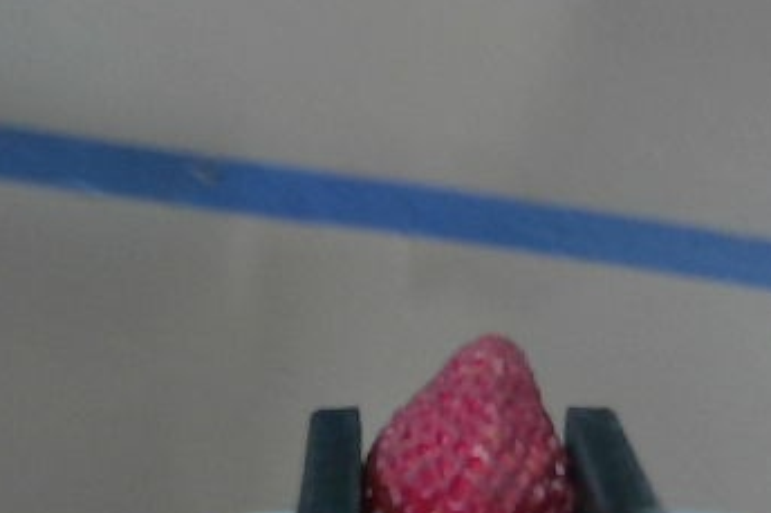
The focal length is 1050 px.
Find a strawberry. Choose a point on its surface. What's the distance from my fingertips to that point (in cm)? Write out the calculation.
Where the fingertips would meet: at (465, 474), depth ~ 15.9 cm
Strawberry: at (465, 476), depth ~ 13.4 cm
Forward = object depth - fingertip depth = 13.4 - 15.9 = -2.5 cm
Right of the fingertips ~ -0.2 cm
Down from the fingertips ~ -0.6 cm
Straight-line distance = sqrt(forward**2 + right**2 + down**2) = sqrt((-2.5)**2 + (-0.2)**2 + (-0.6)**2) = 2.6 cm
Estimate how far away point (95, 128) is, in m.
0.180
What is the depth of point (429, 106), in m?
0.185
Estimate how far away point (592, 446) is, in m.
0.141
